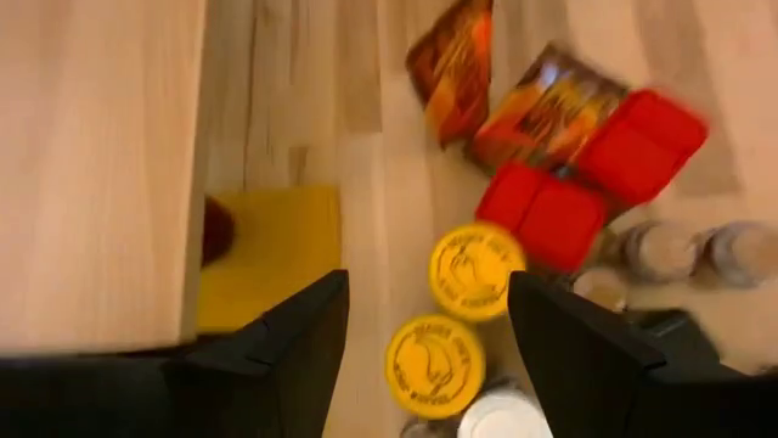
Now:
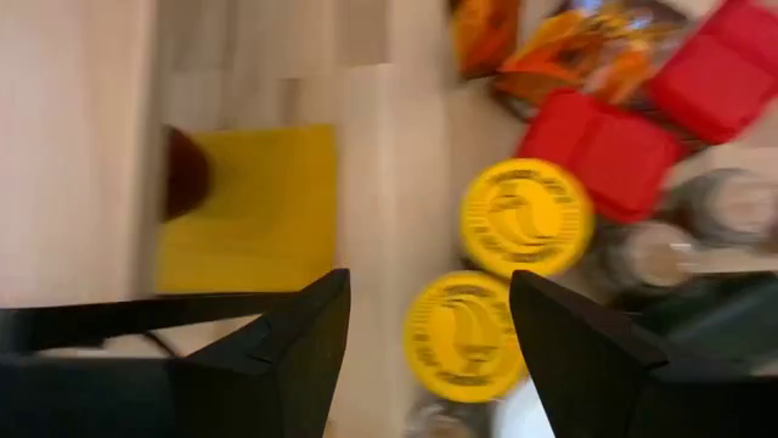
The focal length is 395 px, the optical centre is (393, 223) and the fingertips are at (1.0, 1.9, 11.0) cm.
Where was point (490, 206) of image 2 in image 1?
[451, 262]
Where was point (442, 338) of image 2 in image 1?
[414, 367]
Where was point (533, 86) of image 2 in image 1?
[499, 152]
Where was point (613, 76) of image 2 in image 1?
[563, 142]
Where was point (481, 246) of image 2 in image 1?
[444, 293]
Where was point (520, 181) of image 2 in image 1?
[473, 243]
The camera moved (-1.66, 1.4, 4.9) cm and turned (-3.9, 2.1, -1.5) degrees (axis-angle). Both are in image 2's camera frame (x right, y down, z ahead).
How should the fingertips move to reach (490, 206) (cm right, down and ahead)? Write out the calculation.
Same point in image 1: (451, 262)
Lens distortion: small
Corrected for the turn = (451, 262) rotated by (3.9, -2.1, 1.5) degrees = (435, 236)
Disparity in x = 435 - 490 = -55 px
Pixels from centre = 435 - 393 = 42 px
Depth = (focal length * move right - pixels from centre * move ahead) / disparity = (395 * (-1.66) - 42 * 4.9) / (-55) = (-655.7 - 205.8) / (-55) = -861.5 / (-55) = 15.7 cm
Right of the camera = (x - centre x) * depth / focal length = (490 - 393) * 15.7 / 395 = 3.9 cm
Down from the camera = (y - centre y) * depth / focal length = (206 - 223) * 15.7 / 395 = -0.7 cm
From the fingertips = (right, down, depth) - fingertips = (3.9, -0.7, 15.7) - (1.0, 1.9, 11.0) = (2.9, -2.6, 4.7) cm
Would closing now pinch that exact spot? no
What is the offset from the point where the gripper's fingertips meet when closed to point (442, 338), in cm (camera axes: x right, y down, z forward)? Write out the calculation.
Same point in image 1: (414, 367)
Lens distortion: small
Corrected for the turn = (414, 367) rotated by (3.9, -2.1, 1.5) degrees = (396, 337)
Disparity in x = 396 - 442 = -46 px
Pixels from centre = 396 - 393 = 3 px
Depth = (focal length * move right - pixels from centre * move ahead) / disparity = (395 * (-1.66) - 3 * 4.9) / (-46) = (-655.7 - 14.7) / (-46) = -670.4 / (-46) = 14.6 cm
Right of the camera = (x - centre x) * depth / focal length = (442 - 393) * 14.6 / 395 = 1.8 cm
Down from the camera = (y - centre y) * depth / focal length = (338 - 223) * 14.6 / 395 = 4.3 cm
From the fingertips = (right, down, depth) - fingertips = (1.8, 4.3, 14.6) - (1.0, 1.9, 11.0) = (0.8, 2.4, 3.6) cm
Would closing now pinch that exact spot? no
